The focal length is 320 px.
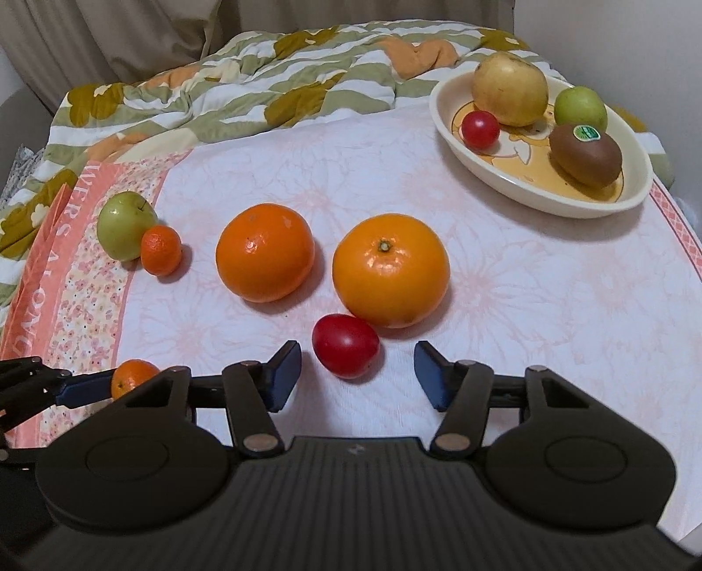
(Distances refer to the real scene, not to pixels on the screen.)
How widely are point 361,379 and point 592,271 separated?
0.163m

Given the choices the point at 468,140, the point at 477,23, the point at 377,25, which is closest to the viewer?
the point at 468,140

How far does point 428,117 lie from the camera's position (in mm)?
274

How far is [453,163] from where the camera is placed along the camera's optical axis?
23.7 cm

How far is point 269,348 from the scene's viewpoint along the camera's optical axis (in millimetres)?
177

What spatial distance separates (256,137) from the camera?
298 millimetres

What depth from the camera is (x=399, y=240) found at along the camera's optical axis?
5.85 inches

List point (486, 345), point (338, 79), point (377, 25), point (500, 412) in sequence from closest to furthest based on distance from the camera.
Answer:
point (500, 412) → point (486, 345) → point (338, 79) → point (377, 25)

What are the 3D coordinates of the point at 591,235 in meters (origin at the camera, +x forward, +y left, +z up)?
(0.188, -0.168, 0.024)

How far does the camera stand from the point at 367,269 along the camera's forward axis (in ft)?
0.484

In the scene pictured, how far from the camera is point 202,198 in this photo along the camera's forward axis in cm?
25.5

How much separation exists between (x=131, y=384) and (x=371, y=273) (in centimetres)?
14.4

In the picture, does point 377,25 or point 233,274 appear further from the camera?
point 377,25

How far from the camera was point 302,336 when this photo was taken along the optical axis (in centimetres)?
17.9

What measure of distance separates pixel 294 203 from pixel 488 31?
1055 millimetres

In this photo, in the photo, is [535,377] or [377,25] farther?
[377,25]

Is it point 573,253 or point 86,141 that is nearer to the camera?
point 573,253

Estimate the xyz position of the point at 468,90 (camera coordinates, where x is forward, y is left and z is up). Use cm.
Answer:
(26.2, -10.7, 16.9)

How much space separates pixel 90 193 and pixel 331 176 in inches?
12.80

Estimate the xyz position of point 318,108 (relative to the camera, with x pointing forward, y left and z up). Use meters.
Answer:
(0.585, 0.072, 0.315)

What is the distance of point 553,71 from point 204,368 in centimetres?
97.5

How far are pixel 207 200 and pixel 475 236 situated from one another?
21.1 cm

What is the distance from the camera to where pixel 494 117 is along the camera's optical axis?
222 mm
